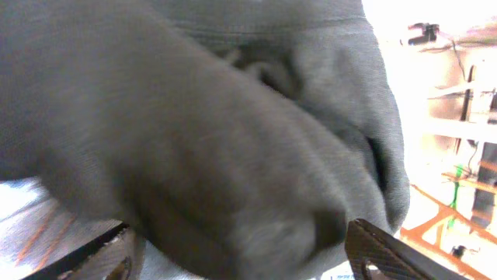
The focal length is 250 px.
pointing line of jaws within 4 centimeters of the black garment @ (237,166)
yes

